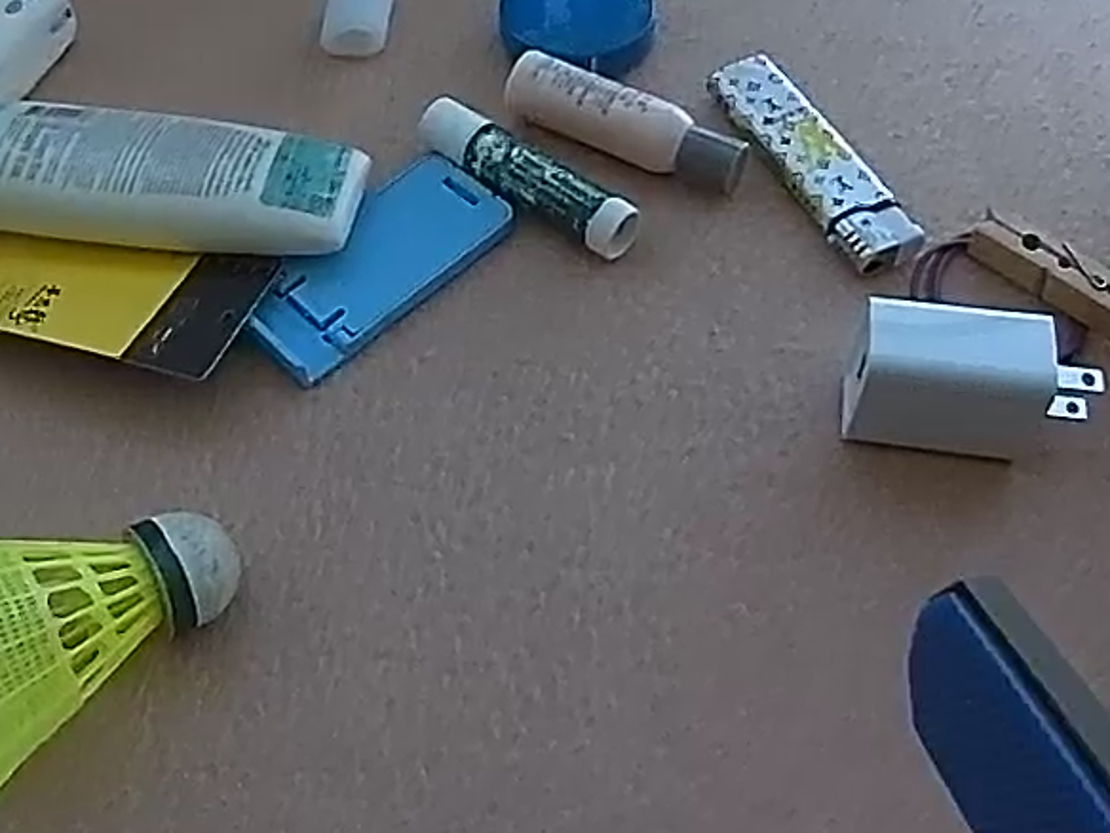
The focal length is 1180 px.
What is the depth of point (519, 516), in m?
0.269
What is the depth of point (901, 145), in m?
0.330
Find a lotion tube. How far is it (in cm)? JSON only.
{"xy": [132, 175], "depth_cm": 31.7}
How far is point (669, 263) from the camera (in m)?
0.312
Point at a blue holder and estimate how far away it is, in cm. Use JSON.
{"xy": [388, 267], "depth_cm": 31.6}
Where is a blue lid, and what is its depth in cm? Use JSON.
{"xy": [578, 14], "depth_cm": 36.4}
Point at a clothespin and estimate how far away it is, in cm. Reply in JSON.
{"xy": [1072, 286], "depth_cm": 27.4}
